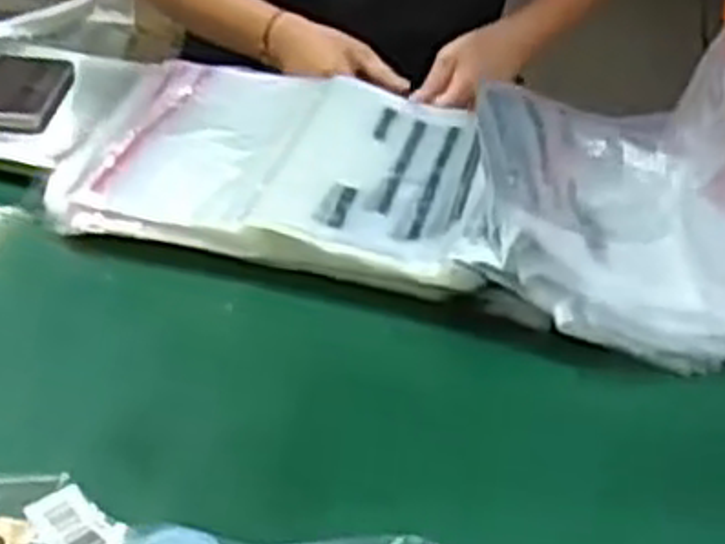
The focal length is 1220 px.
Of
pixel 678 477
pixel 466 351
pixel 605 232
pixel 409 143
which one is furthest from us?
pixel 409 143

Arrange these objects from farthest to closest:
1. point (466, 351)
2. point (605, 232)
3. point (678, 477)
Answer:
point (605, 232) > point (466, 351) > point (678, 477)

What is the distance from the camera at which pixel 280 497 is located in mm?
654

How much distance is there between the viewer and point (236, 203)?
2.851ft

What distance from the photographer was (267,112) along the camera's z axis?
39.27 inches

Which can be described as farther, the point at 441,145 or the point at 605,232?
the point at 441,145

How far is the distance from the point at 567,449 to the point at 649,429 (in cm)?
6.1

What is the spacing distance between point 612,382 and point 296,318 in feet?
0.677

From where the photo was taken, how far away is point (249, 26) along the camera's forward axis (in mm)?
1179

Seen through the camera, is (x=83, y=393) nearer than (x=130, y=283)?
Yes

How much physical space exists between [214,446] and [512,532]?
0.565ft

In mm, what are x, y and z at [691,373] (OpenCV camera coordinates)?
(212, 65, 815)

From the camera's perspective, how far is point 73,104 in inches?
39.57

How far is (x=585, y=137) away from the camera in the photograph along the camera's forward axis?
3.200ft

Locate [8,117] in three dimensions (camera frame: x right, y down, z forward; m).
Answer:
(-0.290, -0.126, 0.981)

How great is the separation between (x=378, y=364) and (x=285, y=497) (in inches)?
5.78

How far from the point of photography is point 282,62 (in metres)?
1.172

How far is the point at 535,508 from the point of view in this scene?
0.651 metres

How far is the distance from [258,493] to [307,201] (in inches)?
11.23

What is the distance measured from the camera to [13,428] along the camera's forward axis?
70.0 centimetres

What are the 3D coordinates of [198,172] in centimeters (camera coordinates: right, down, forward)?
(-12.3, -7.4, 90.5)

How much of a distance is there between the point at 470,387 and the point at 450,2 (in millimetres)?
567
